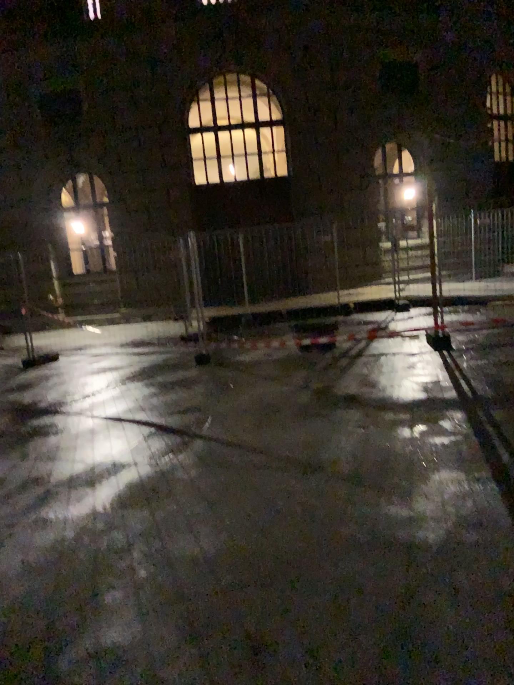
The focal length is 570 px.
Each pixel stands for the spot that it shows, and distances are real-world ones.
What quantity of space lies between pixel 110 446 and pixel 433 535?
2.90 metres

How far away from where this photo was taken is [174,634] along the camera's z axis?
224cm

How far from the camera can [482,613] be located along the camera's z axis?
223 centimetres

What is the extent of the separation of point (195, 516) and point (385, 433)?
6.31ft

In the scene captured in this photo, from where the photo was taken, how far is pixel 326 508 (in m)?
3.31

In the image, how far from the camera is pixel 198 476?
3990 millimetres

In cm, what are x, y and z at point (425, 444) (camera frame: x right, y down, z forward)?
(128, 82, 430)

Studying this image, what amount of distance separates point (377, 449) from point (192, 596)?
2.15m

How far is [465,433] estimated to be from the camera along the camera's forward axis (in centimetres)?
444

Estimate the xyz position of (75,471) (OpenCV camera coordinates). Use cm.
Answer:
(-137, 103, 434)

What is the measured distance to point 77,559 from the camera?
2.98m

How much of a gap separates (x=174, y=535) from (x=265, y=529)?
0.50 metres

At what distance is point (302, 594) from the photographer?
2457 millimetres

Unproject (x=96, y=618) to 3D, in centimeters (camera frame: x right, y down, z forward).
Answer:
(-68, 120, 242)

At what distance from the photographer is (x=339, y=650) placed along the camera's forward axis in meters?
2.08

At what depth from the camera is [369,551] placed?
109 inches
